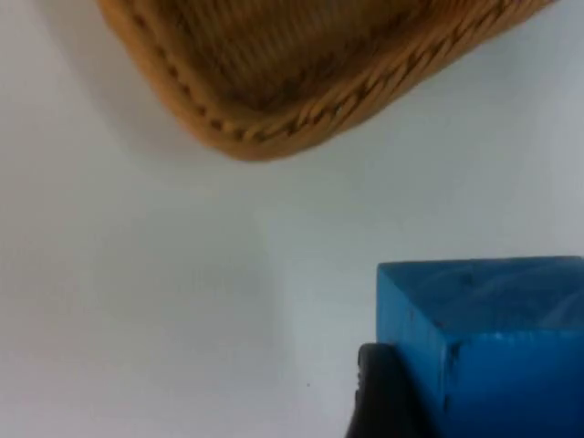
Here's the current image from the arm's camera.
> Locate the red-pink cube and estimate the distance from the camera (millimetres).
I can't find the red-pink cube in this picture.
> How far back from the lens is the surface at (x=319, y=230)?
267 mm
